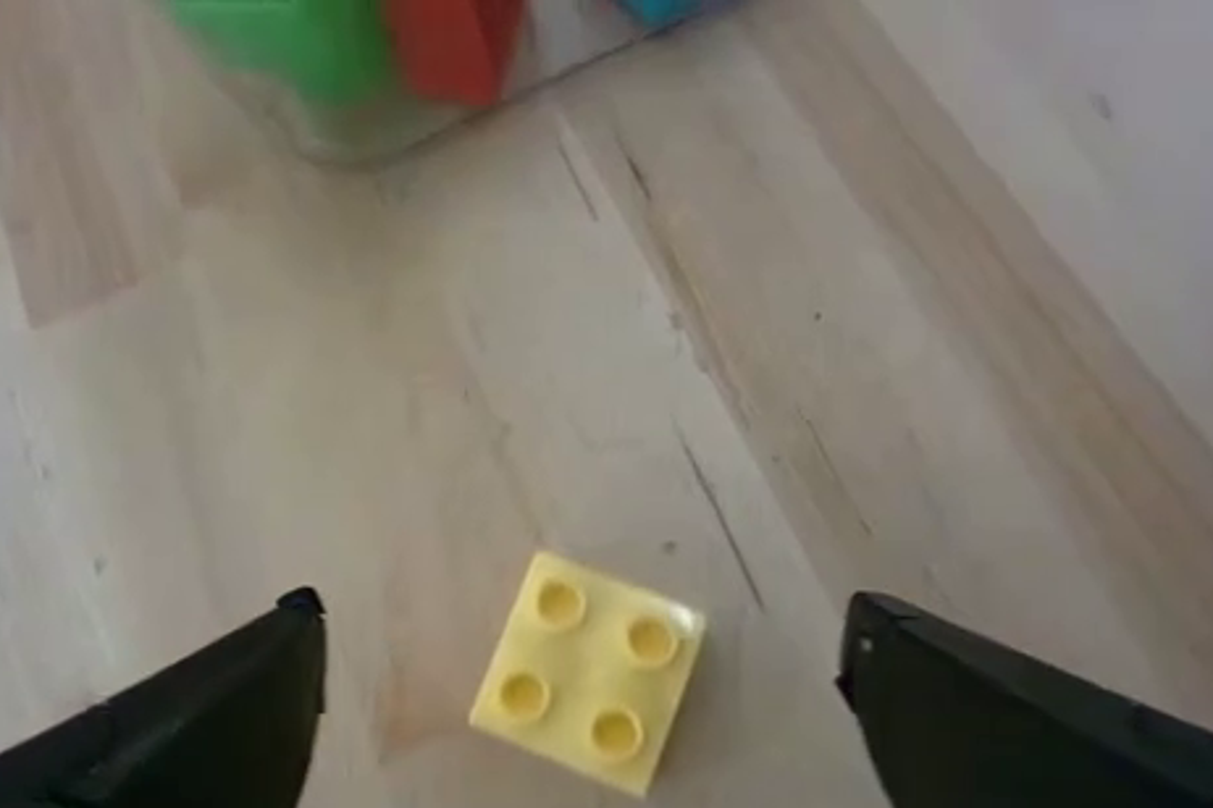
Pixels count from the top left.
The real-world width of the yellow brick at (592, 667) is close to 1.2 in.
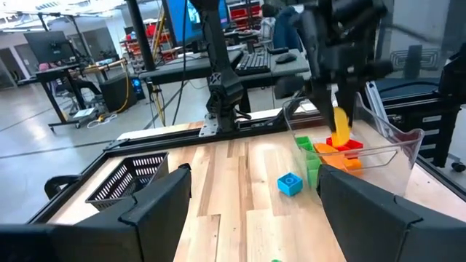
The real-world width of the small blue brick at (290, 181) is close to 1.7 in.
